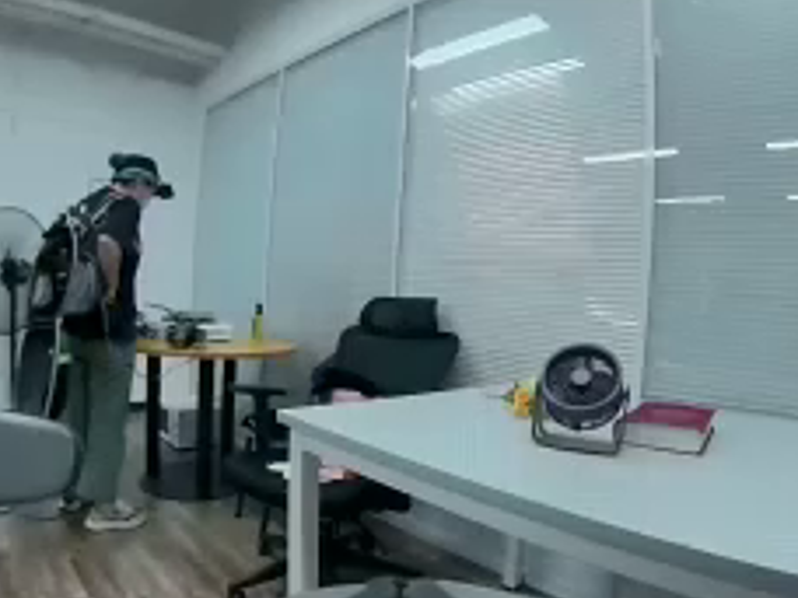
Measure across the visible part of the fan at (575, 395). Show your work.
True size ≈ 15.7 cm
Opposite edges: (538, 390), (625, 403)
Apparent size = √((625 − 538)² + (403 − 390)²) = 88 px
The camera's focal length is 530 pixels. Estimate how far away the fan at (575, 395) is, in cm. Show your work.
Depth = focal length × true size / apparent size = 530 × 15.7 / 88 = 94.6 cm
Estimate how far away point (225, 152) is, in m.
3.556
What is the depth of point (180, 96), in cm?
387.5
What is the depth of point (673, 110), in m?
1.482
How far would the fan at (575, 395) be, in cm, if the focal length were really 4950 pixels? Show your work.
Depth = focal length × true size / apparent size = 4950 × 15.7 / 88 = 883.1 cm
